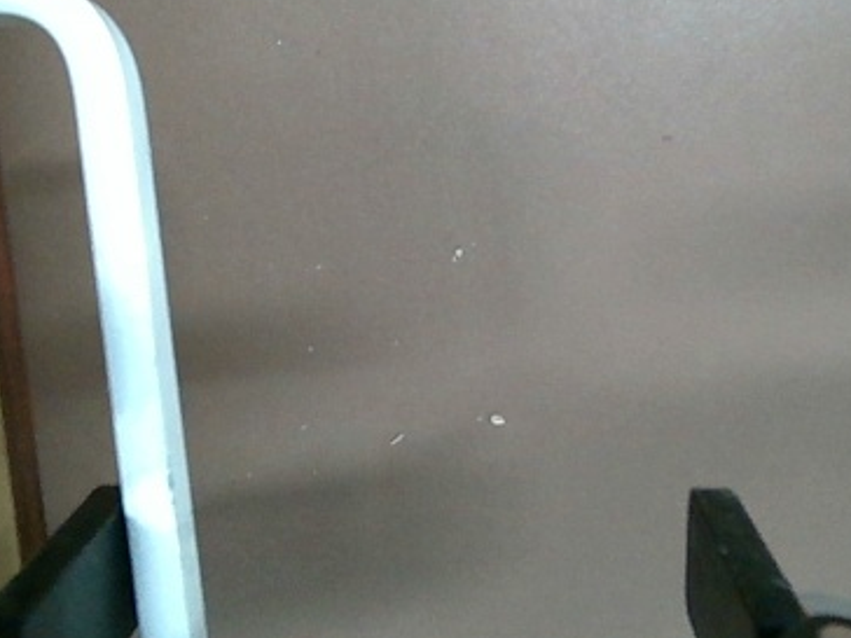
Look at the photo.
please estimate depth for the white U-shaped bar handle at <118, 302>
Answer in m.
0.133 meters
